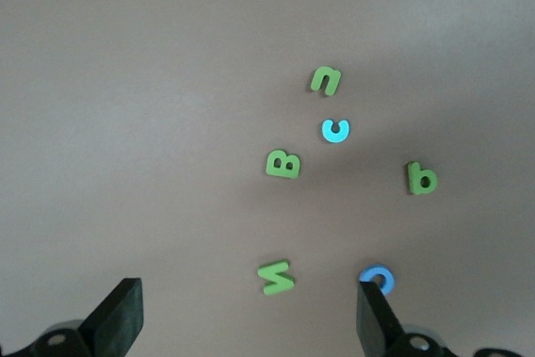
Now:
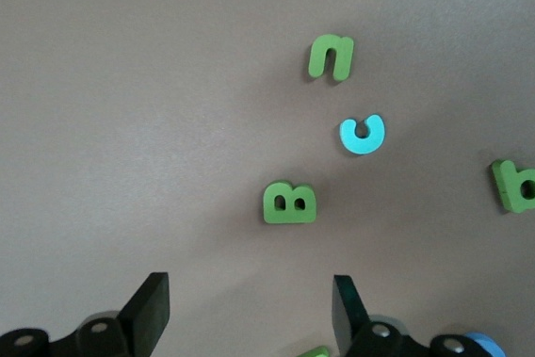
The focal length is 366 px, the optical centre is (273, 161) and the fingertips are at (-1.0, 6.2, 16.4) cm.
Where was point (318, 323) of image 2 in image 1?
[286, 243]
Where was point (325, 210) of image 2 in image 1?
[304, 172]
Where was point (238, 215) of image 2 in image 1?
[249, 166]
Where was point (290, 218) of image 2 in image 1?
[282, 173]
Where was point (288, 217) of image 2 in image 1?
[280, 172]
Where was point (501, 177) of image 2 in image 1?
[411, 172]
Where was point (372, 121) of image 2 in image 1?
[342, 124]
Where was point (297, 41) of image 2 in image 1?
[306, 66]
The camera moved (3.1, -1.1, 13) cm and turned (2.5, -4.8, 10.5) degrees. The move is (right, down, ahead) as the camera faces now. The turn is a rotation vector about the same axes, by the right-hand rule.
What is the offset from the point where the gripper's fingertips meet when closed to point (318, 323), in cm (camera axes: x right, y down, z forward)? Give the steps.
In image 1: (286, 243)
Lens distortion: small
With the camera's turn undone = (286, 243) rotated by (-2.5, 4.8, -10.5) degrees = (334, 254)
Shift in y = 254 − 323 = -69 px
Pixels from centre = 254 − 161 = 93 px
Depth = (focal length × move down − pixels from centre × move ahead) ÷ shift = (366 × (-1.1) − 93 × 13) ÷ (-69) = (-402.6 − 1209) ÷ (-69) = -1611.6 ÷ (-69) = 23.4 cm
Right of the camera = (x − centre x) × depth ÷ focal length = (318 − 273) × 23.4 ÷ 366 = 2.9 cm
Down from the camera = (y − centre y) × depth ÷ focal length = (323 − 161) × 23.4 ÷ 366 = 10.4 cm
Offset = (right, down, depth) − fingertips = (2.9, 10.4, 23.4) − (-1.0, 6.2, 16.4) = (3.9, 4.2, 7.0) cm
Is that point where the fingertips would close? no
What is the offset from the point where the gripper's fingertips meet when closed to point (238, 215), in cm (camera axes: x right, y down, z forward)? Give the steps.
In image 1: (249, 166)
Lens distortion: small
With the camera's turn undone = (249, 166) rotated by (-2.5, 4.8, -10.5) degrees = (282, 183)
Shift in x = 282 − 238 = 44 px
Pixels from centre = 282 − 273 = 9 px
Depth = (focal length × move right − pixels from centre × move ahead) ÷ shift = (366 × 3.1 − 9 × 13) ÷ 44 = (1134.6 − 117) ÷ 44 = 1017.6 ÷ 44 = 23.1 cm
Right of the camera = (x − centre x) × depth ÷ focal length = (238 − 273) × 23.1 ÷ 366 = -2.2 cm
Down from the camera = (y − centre y) × depth ÷ focal length = (215 − 161) × 23.1 ÷ 366 = 3.4 cm
Offset = (right, down, depth) − fingertips = (-2.2, 3.4, 23.1) − (-1.0, 6.2, 16.4) = (-1.2, -2.8, 6.7) cm
Is that point where the fingertips would close? no
